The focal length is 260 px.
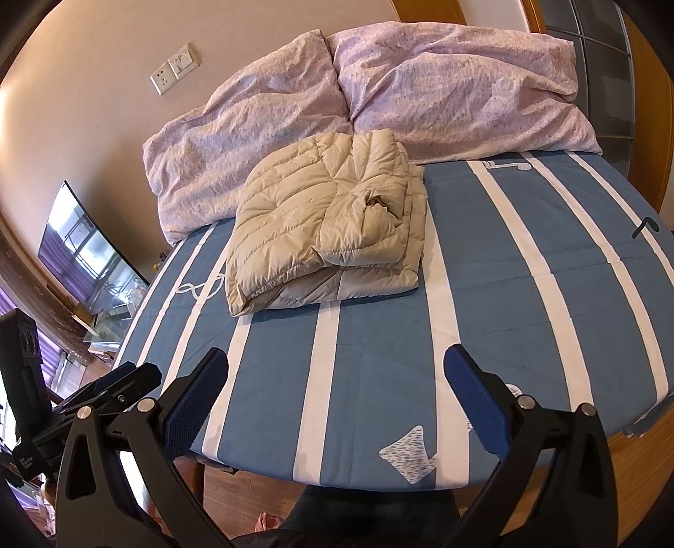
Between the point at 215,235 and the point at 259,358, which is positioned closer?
the point at 259,358

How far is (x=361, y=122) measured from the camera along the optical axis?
0.488 m

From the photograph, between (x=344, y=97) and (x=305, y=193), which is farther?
(x=344, y=97)

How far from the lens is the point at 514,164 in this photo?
1.248 feet

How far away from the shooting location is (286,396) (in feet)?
0.828

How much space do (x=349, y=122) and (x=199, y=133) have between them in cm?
37.7

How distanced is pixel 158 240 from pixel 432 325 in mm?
1113

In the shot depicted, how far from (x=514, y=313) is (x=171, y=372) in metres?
0.479

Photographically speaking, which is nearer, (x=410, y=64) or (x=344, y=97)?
(x=410, y=64)

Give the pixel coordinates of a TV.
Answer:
(84, 261)

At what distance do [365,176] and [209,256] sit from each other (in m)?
0.395

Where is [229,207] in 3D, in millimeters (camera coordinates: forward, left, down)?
(598, 268, -170)

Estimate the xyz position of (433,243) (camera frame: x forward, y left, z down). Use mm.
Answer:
(323, -127, -42)

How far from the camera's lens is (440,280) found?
0.919 feet

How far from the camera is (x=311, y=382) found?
0.837 feet

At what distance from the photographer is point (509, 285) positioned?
23.9 centimetres

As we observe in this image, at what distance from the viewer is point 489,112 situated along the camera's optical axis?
1.173 feet

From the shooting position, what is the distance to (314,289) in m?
0.306
